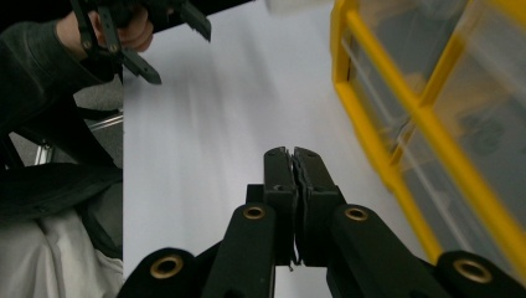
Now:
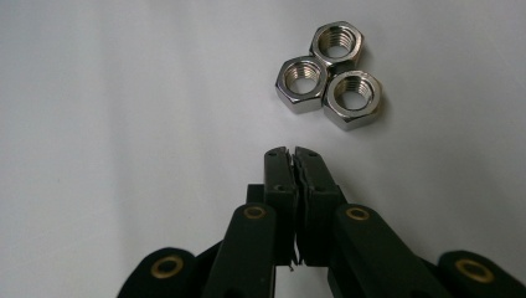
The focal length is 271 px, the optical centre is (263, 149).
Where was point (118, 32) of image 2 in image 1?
[187, 162]
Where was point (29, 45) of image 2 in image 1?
[143, 165]
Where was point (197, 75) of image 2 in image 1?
[223, 185]
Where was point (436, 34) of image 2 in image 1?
hidden
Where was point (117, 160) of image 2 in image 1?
[187, 222]
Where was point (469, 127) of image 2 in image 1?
hidden
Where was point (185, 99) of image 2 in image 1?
[217, 196]
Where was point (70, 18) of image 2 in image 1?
[163, 153]
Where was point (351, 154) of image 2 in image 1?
hidden
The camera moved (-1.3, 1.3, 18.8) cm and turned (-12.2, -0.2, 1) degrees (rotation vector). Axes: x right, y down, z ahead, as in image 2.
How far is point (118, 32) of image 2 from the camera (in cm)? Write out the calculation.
Same point in image 1: (187, 162)
Lens distortion: small
With the camera's turn undone = (187, 162) rotated by (12.2, 0.2, -1) degrees = (187, 105)
Parallax in y = 105 - 32 = 73 px
Pixels from centre = 105 - 149 = -44 px
Depth = (focal length * move down - pixels from centre * move ahead) / parallax = (271 * 1.3 - (-44) * 18.8) / 73 = (352.3 - (-827.2)) / 73 = 1179.5 / 73 = 16.2 cm
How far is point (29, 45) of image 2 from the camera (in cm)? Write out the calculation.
Same point in image 1: (143, 165)
Lens distortion: small
With the camera's turn undone = (143, 165) rotated by (12.2, 0.2, -1) degrees = (143, 109)
Parallax in x = 143 - 29 = 114 px
Pixels from centre = 143 - 263 = -120 px
Depth = (focal length * move right - pixels from centre * move ahead) / parallax = (271 * (-1.3) - (-120) * 18.8) / 114 = (-352.3 - (-2256)) / 114 = 1903.7 / 114 = 16.7 cm
